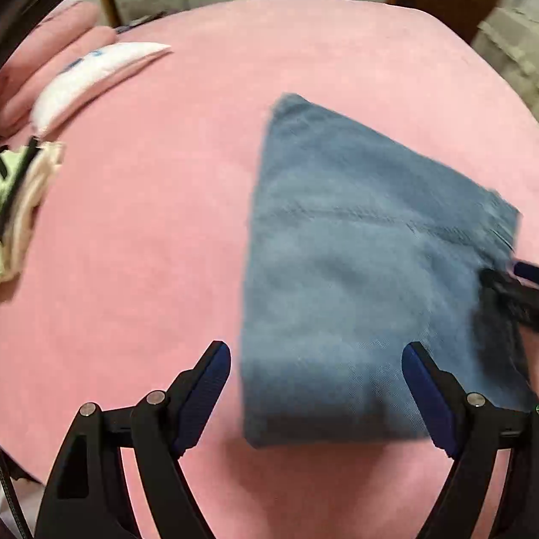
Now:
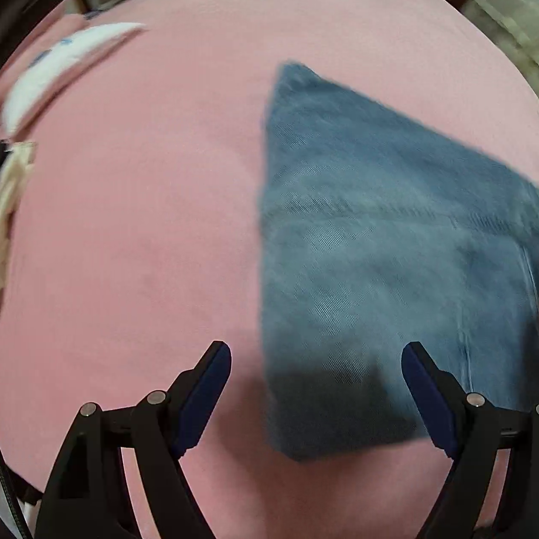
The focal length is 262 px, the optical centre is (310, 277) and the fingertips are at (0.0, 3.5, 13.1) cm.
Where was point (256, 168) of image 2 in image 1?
[253, 182]
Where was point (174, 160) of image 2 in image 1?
[185, 173]
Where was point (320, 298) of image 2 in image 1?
[297, 297]
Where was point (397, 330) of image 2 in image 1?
[364, 330]
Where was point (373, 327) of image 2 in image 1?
[343, 326]
